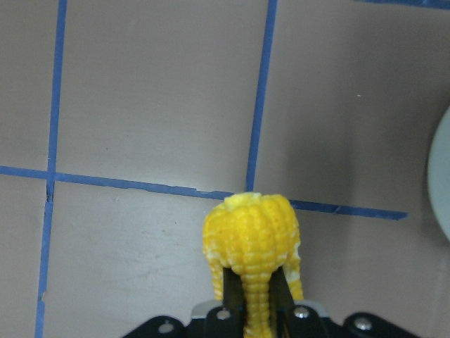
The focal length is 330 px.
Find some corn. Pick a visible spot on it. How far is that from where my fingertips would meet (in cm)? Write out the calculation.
Where the fingertips would meet: pixel (252, 287), depth ≈ 16.0 cm
Corn: pixel (250, 230), depth ≈ 15.2 cm
Ahead = object depth - fingertip depth = 15.2 - 16.0 = -0.8 cm
Right of the fingertips ≈ -0.1 cm
Down from the fingertips ≈ -2.9 cm
Distance = sqrt(ahead^2 + right^2 + down^2) = sqrt((-0.8)^2 + (-0.1)^2 + (-2.9)^2) = 3.0 cm
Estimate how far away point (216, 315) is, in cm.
12.3
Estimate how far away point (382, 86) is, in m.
0.393
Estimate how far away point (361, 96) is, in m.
0.396
